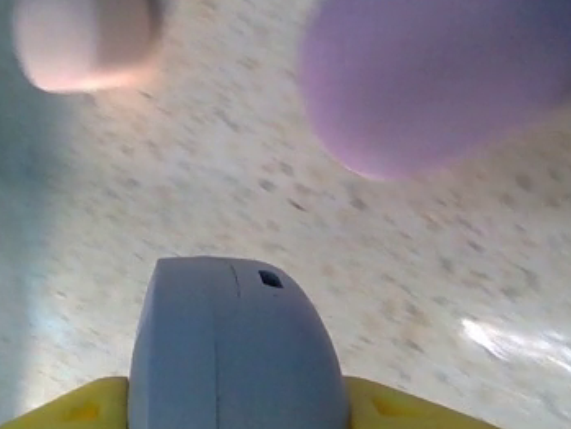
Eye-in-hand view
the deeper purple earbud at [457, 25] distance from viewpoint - 10.3 cm
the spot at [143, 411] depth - 7.2 cm
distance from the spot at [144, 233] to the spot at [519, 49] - 16.5 cm
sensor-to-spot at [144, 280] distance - 24.1 cm
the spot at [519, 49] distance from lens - 9.7 cm
